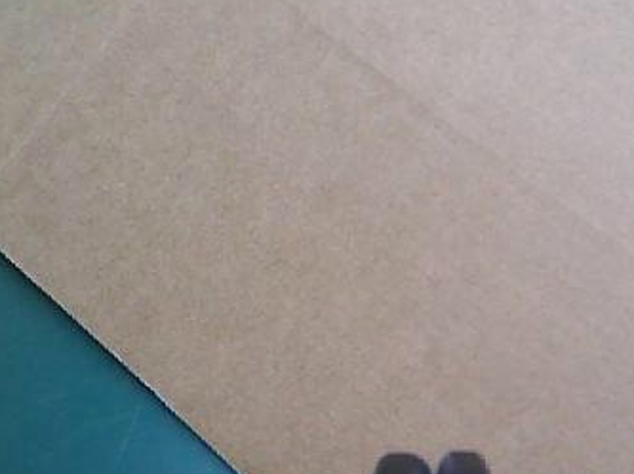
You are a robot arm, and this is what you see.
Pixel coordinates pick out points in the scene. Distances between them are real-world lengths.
Q: What is the direct line distance between point [278, 151] and point [516, 471]?
A: My estimate is 11 centimetres.
Q: What is the direct line distance between point [543, 343] and point [21, 261]?
A: My estimate is 14 centimetres.
Q: What is the direct line distance between point [297, 431] and point [593, 77]?
A: My estimate is 12 centimetres.
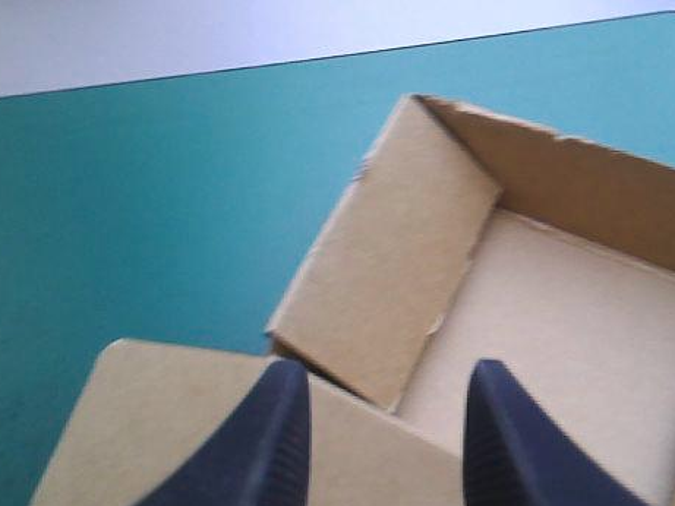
Q: What is the direct line distance between point [599, 84] and point [341, 192]?
A: My estimate is 22 centimetres.
Q: What is the direct line distance between point [30, 367] and point [511, 443]?
A: My estimate is 50 centimetres.
Q: What is the direct line distance between point [131, 173] and point [639, 177]?
A: My estimate is 38 centimetres.
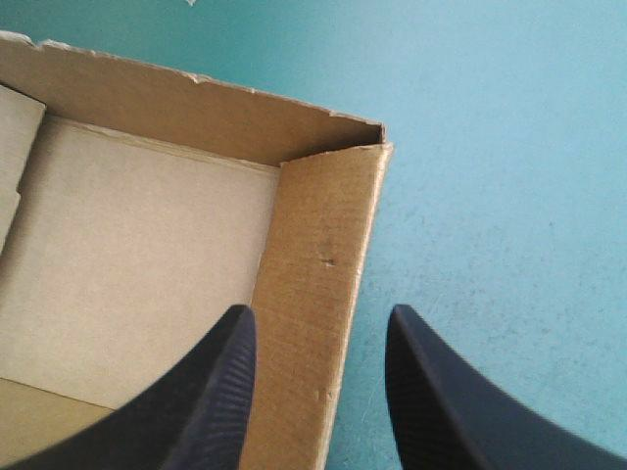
Q: What is the direct line distance between point [365, 361] and point [430, 95]?
A: My estimate is 19 centimetres.
Q: What is the direct line distance between point [490, 346] and point [403, 154]?
A: My estimate is 14 centimetres.
Q: What is the direct line distance between point [527, 388] and point [445, 365]?
A: My estimate is 26 centimetres.
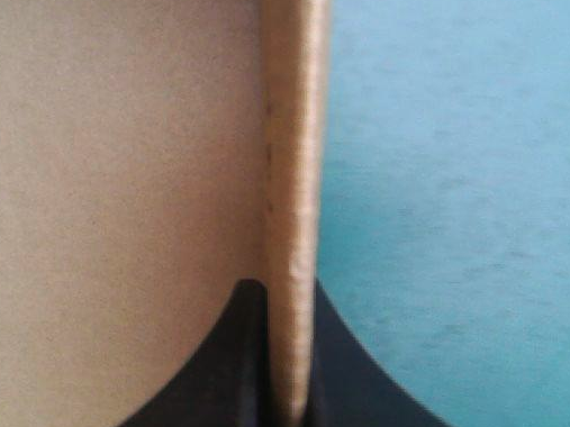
Q: What is the direct line distance between point [514, 254] and point [437, 10]?
A: My estimate is 8 centimetres.
Q: What is the direct line distance between point [329, 108] and point [487, 194]?
A: My estimate is 6 centimetres.
Q: What is the direct line distance between point [457, 397] and point [561, 352]?
A: My estimate is 4 centimetres.
